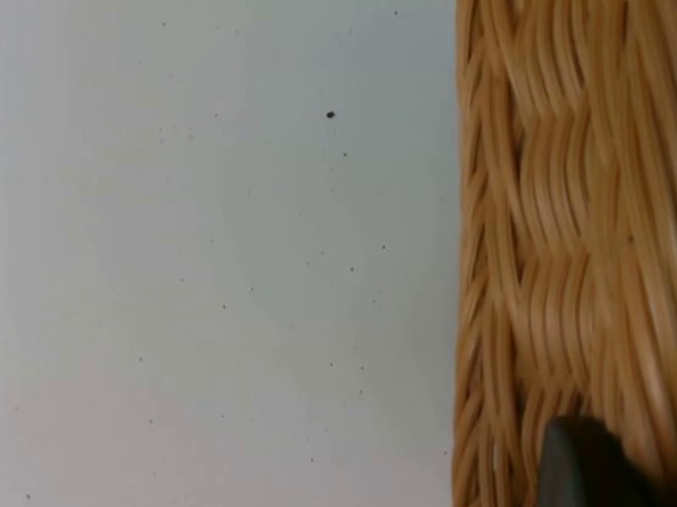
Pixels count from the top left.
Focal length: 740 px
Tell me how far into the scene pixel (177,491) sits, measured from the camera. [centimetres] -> 21.8 centimetres
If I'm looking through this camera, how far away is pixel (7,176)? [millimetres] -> 205 millimetres
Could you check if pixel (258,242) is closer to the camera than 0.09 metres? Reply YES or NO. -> NO
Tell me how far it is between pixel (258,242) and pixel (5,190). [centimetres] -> 7.2 centimetres
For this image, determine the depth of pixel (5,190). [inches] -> 8.0 inches
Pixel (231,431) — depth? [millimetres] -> 226 millimetres
